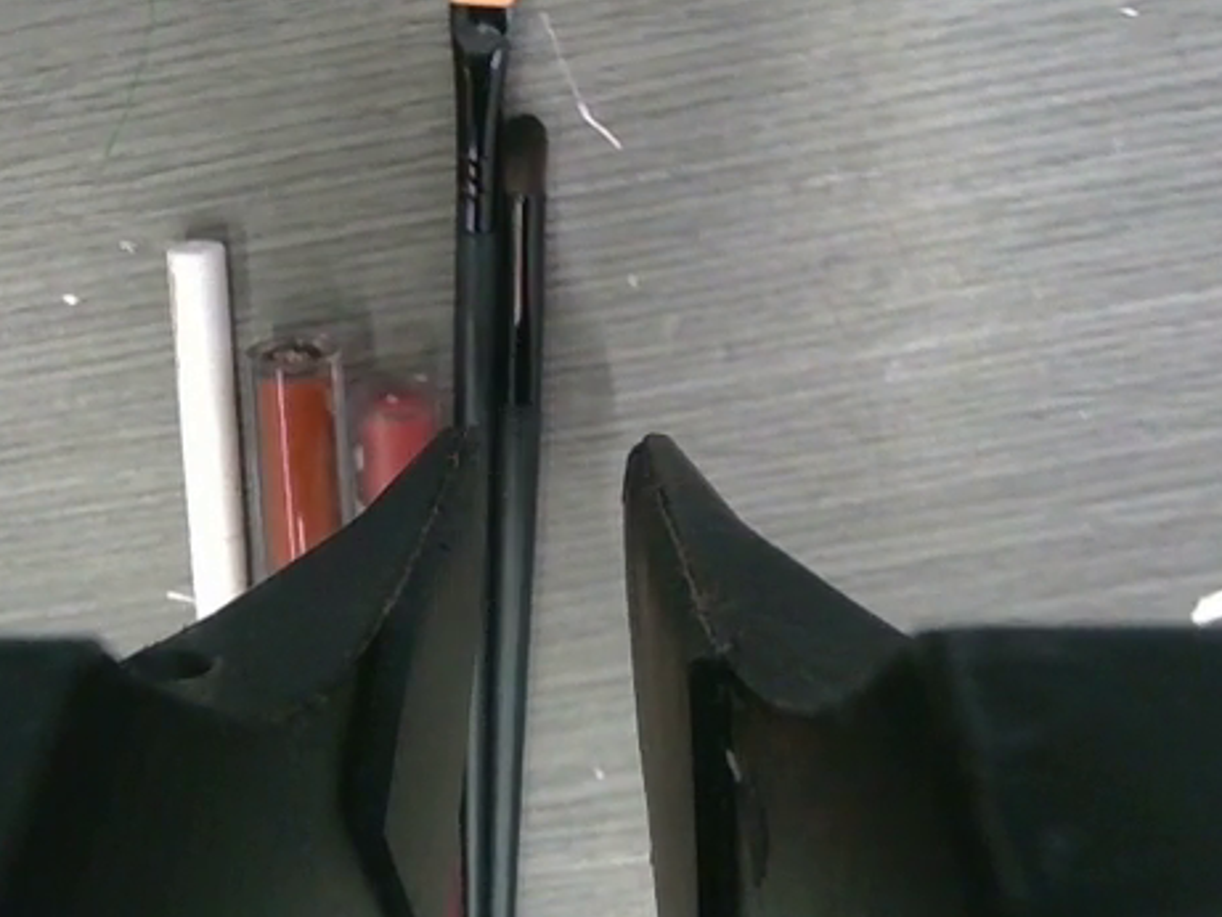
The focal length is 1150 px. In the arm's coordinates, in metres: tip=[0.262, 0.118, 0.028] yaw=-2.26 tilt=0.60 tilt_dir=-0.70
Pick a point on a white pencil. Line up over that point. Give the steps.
White pencil: pixel (200, 258)
Where the gripper would land: (550, 412)
Error right in the picture ≈ -0.047 m
Error up in the picture ≈ 0.024 m
Picture right, in the arm's axes = (cos(yaw), sin(yaw)) = (cos(-2.26), sin(-2.26)) = (-0.636, -0.772)
Picture up, in the arm's axes = (-sin(yaw), cos(yaw)) = (0.772, -0.636)
Move = error right × picture right + error up × picture up = -0.047 × (-0.636, -0.772) + 0.024 × (0.772, -0.636) = (0.048, 0.021) m
New position = tip + move = (0.262, 0.118) + (0.048, 0.021) = (0.310, 0.139) m
Distance to move = √(0.048² + 0.021²) = 0.052 m
Lined up already (within 0.02 m)? 0.052 ≥ 0.02, so no
